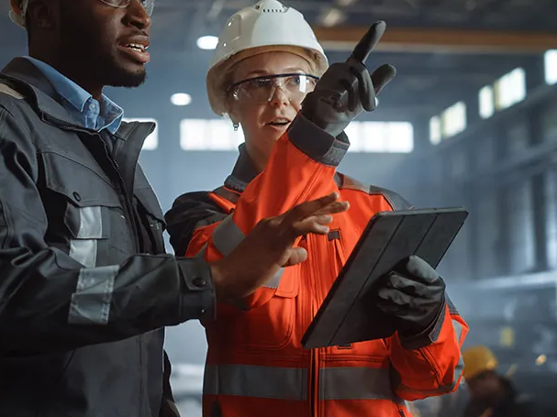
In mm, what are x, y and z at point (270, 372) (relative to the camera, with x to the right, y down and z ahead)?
(-20, 403, 2196)

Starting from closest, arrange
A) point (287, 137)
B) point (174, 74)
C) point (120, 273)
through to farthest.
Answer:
1. point (120, 273)
2. point (287, 137)
3. point (174, 74)

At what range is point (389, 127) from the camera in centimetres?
1933

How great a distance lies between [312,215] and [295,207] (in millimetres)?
33

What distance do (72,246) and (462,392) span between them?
7898 mm

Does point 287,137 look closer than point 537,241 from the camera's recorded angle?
Yes

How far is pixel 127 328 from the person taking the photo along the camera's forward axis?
4.87ft

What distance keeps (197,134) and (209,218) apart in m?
15.4

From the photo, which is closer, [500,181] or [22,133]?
[22,133]

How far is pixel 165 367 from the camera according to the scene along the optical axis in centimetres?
225

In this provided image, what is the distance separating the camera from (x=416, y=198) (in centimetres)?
1947

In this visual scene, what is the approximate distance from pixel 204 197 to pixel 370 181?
52.7 feet

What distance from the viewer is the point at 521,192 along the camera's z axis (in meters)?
21.2

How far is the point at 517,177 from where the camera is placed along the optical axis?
840 inches

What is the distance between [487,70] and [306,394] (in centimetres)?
1918

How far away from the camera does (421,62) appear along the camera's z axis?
64.2ft

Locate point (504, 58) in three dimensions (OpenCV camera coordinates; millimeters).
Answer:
(5065, -3377, 19889)

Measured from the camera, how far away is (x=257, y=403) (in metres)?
2.20

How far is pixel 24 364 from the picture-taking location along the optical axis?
1608 millimetres

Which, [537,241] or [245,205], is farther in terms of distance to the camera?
[537,241]

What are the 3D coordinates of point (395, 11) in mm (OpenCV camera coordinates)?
(2228, -3772, 16910)

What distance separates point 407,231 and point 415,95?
20124mm

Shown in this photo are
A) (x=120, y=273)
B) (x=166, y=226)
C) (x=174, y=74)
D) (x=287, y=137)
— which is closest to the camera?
(x=120, y=273)
